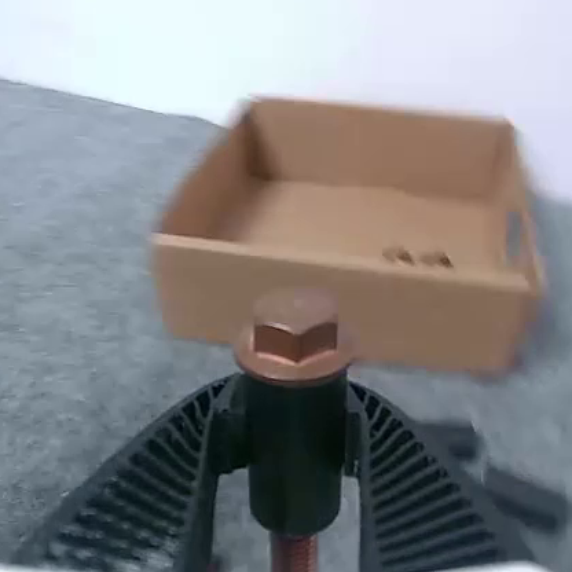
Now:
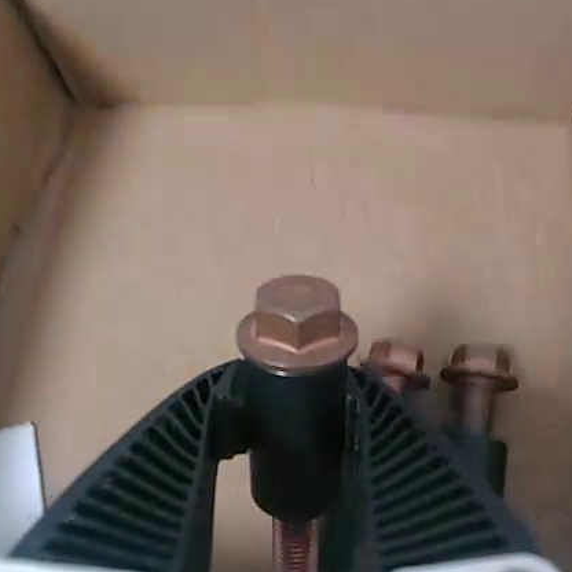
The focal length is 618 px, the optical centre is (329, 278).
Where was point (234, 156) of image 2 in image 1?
[326, 195]
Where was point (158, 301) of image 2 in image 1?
[288, 238]
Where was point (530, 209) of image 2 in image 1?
[470, 224]
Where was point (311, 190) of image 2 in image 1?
[363, 209]
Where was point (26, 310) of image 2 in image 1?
[225, 234]
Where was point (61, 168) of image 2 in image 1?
[241, 191]
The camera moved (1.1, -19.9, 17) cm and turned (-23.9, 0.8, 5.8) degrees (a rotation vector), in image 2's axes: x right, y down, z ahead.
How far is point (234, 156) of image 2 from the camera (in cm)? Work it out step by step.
Same point in image 1: (326, 195)
Lens distortion: small
Corrected for the turn = (326, 195) rotated by (23.9, -0.8, -5.8) degrees = (292, -100)
Disparity in y = -100 - 156 = -256 px
Pixels from centre = -100 - 278 = -378 px
Depth = (focal length * move down - pixels from centre * move ahead) / disparity = (618 * (-19.9) - (-378) * 17) / (-256) = (-12298.2 - (-6426)) / (-256) = -5872.2 / (-256) = 22.9 cm
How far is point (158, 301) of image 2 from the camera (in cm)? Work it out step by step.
Same point in image 1: (288, 238)
Lens distortion: small
Corrected for the turn = (288, 238) rotated by (23.9, -0.8, -5.8) degrees = (255, -39)
Disparity in y = -39 - 301 = -340 px
Pixels from centre = -39 - 278 = -317 px
Depth = (focal length * move down - pixels from centre * move ahead) / disparity = (618 * (-19.9) - (-317) * 17) / (-340) = (-12298.2 - (-5389)) / (-340) = -6909.2 / (-340) = 20.3 cm
